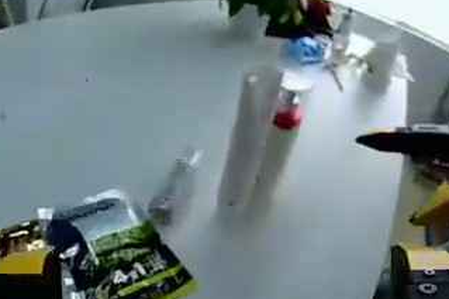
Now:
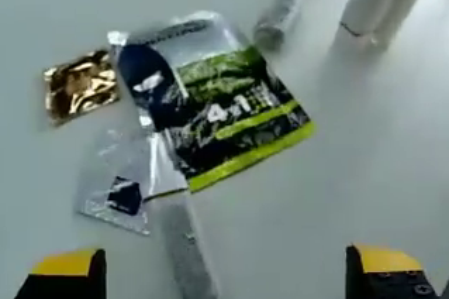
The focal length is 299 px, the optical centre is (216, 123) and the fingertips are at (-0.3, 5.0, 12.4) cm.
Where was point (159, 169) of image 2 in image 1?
out of view
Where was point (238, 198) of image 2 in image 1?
out of view
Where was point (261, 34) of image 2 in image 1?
[152, 213]
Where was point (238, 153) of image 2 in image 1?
out of view
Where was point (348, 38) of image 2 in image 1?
[226, 207]
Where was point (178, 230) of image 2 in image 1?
out of view
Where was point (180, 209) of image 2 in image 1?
out of view
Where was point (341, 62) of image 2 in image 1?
[222, 227]
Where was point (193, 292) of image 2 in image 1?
out of view
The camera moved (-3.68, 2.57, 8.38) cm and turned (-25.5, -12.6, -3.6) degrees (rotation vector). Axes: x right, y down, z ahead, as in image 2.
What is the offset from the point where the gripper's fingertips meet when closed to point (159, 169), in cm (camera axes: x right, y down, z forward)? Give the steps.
Same point in image 1: out of view, so can't triangulate
Estimated depth: about 17.4 cm
Right of the camera = (x - centre x) * depth / focal length = (159 - 216) * 17.4 / 299 = -3.3 cm
Down from the camera = (y - centre y) * depth / focal length = (169 - 123) * 17.4 / 299 = 2.7 cm
From the fingertips = (right, down, depth) - fingertips = (-3.3, 2.7, 17.4) - (-0.3, 5.0, 12.4) = (-3.0, -2.3, 5.0) cm
Between the fingers? no
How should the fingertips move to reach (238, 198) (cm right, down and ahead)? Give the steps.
Same point in image 1: out of view, so can't triangulate
Estimated depth: about 19.2 cm
Right of the camera = (x - centre x) * depth / focal length = (238 - 216) * 19.2 / 299 = 1.4 cm
Down from the camera = (y - centre y) * depth / focal length = (198 - 123) * 19.2 / 299 = 4.8 cm
From the fingertips = (right, down, depth) - fingertips = (1.4, 4.8, 19.2) - (-0.3, 5.0, 12.4) = (1.7, -0.2, 6.8) cm
Between the fingers? no
